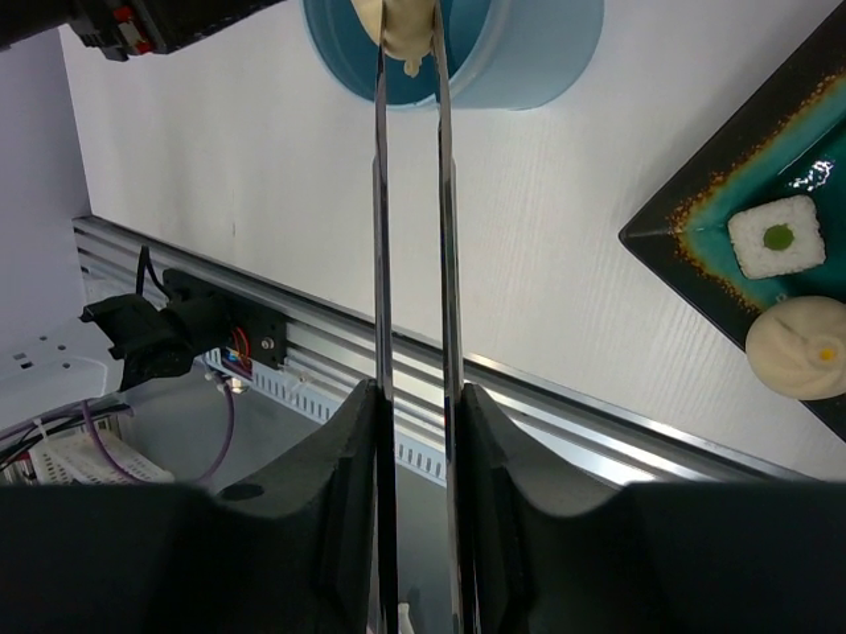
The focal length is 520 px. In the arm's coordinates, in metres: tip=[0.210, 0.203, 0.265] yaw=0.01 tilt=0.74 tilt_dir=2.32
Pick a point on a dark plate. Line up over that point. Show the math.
Dark plate: pixel (780, 148)
Spot straight below the gripper: (624, 240)
Error right in the image ≈ 0.081 m
Error up in the image ≈ 0.061 m
Image right, in the arm's axes = (cos(yaw), sin(yaw)) = (cos(0.01), sin(0.01)) = (1.000, 0.010)
Image up, in the arm's axes = (-sin(yaw), cos(yaw)) = (-0.010, 1.000)
Move = error right × image right + error up × image up = 0.081 × (1.000, 0.010) + 0.061 × (-0.010, 1.000) = (0.080, 0.062) m
New position = tip + move = (0.210, 0.203) + (0.080, 0.062) = (0.290, 0.265) m
Distance to move = √(0.080² + 0.062²) = 0.101 m
Lined up already (within 0.02 m)? 0.101 ≥ 0.02, so no
